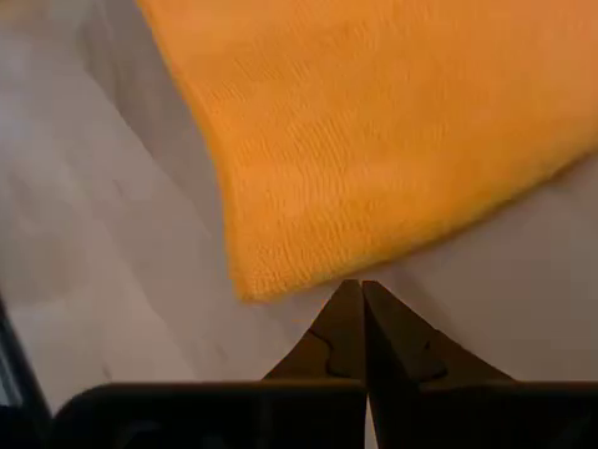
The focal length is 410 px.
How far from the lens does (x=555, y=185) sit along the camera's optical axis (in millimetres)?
97

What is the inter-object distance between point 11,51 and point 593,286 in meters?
0.311

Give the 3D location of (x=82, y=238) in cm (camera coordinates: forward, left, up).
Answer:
(20.7, 10.6, -0.7)

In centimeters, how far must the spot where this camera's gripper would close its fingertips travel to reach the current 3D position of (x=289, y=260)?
3.2

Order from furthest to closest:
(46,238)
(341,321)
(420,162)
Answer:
(46,238)
(420,162)
(341,321)

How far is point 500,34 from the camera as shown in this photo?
4.05 inches

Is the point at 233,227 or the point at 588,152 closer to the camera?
the point at 588,152

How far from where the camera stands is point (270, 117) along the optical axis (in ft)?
0.454

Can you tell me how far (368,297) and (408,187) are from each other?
0.037 metres

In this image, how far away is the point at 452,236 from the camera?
0.111 metres

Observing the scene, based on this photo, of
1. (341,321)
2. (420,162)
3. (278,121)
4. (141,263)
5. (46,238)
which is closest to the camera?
(341,321)

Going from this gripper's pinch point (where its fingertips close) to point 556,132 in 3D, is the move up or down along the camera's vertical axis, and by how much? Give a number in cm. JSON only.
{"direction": "up", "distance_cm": 4.2}

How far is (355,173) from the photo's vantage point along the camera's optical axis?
0.398 ft

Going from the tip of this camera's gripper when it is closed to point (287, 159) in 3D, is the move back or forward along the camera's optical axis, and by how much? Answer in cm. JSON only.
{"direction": "forward", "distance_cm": 2.6}

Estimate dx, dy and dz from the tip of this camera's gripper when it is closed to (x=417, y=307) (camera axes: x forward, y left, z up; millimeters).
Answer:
(8, -15, -5)

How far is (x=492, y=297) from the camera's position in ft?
0.343

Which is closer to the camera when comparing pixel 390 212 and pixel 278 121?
pixel 390 212

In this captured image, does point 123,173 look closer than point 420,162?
No

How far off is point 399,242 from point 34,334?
21.3 cm

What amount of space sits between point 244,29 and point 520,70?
94 mm

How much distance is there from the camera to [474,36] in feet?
0.350

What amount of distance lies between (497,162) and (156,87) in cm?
14.5

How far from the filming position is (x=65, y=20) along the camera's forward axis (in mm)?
222

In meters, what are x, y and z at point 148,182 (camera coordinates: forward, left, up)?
(0.182, 0.065, 0.018)

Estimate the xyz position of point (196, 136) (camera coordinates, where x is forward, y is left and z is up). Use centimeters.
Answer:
(16.7, 4.1, 3.5)

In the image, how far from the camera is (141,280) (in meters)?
0.182

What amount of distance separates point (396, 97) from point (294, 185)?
0.135ft
